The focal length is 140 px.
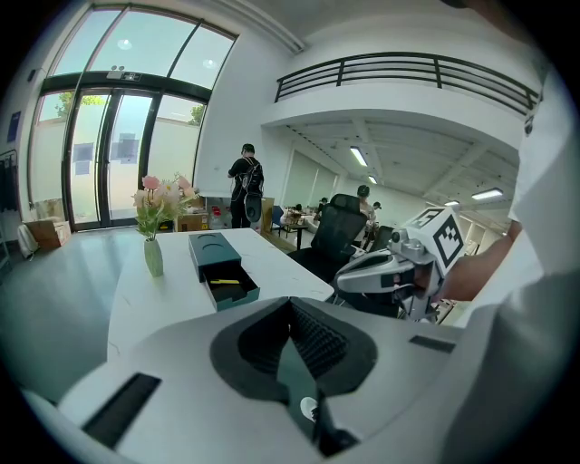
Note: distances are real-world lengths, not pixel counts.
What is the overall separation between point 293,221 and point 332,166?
9.425 feet

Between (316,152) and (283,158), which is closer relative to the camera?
(283,158)

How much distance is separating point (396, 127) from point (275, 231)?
3699 mm

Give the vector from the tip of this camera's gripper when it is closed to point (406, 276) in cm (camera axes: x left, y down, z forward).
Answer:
(-14.1, 0.6, 2.8)

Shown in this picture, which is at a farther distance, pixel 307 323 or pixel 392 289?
pixel 392 289

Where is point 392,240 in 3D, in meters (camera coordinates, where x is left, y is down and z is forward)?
(-0.169, 0.016, 0.192)

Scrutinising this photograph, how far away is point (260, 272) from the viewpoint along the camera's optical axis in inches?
20.69

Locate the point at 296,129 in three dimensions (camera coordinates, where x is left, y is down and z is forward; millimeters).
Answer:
(-192, -2679, 3109)

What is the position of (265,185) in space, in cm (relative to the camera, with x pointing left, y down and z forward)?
(62.9, -117.5, 339.5)

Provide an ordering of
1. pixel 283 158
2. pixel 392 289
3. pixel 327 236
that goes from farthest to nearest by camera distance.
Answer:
pixel 283 158, pixel 327 236, pixel 392 289

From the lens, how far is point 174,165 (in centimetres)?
201.9

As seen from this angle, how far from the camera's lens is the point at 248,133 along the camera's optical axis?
2573mm

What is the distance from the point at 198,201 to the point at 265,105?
8.745 ft

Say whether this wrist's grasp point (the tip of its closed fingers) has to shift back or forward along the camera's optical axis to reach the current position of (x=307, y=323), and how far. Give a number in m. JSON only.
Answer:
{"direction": "back", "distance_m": 0.033}

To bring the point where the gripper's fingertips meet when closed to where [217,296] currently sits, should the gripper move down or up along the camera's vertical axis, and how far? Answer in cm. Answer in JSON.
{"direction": "down", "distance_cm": 14.5}

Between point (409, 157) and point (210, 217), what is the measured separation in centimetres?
459.5

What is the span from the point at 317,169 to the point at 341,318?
17.288 feet

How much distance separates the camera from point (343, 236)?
4.547 feet

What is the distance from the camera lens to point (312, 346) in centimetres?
7.2

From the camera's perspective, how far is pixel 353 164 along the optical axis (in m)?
4.57

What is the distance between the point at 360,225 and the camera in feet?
4.18

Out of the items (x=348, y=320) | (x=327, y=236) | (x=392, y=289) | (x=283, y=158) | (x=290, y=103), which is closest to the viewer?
(x=348, y=320)

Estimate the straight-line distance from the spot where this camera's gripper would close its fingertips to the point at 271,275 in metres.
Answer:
0.44

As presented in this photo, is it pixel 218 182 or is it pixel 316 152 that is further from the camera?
pixel 316 152

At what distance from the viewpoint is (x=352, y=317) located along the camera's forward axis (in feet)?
0.21

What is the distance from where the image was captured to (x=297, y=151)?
3771 millimetres

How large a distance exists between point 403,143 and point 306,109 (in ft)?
6.87
